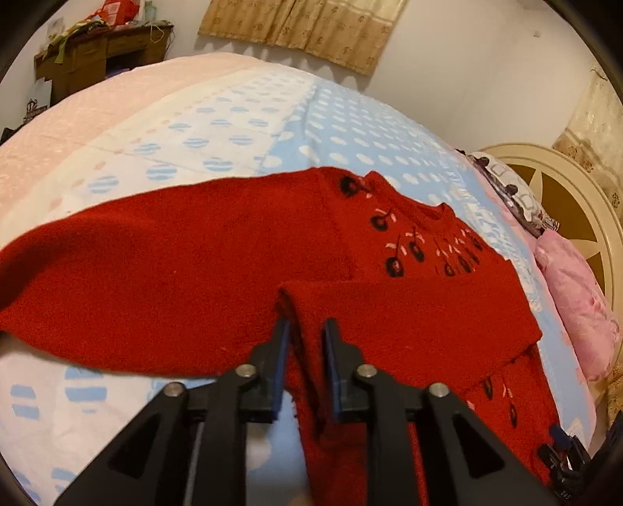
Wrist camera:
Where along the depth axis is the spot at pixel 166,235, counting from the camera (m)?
I'd estimate 0.137m.
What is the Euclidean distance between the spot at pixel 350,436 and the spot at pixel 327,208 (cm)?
They're about 17.7cm apart.
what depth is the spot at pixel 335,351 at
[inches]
That's 3.6in.
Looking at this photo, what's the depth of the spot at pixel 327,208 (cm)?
The camera is 20.8cm from the spot at pixel 327,208.
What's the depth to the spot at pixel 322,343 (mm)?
It's about 109mm away.
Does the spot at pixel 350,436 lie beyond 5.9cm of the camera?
Yes.
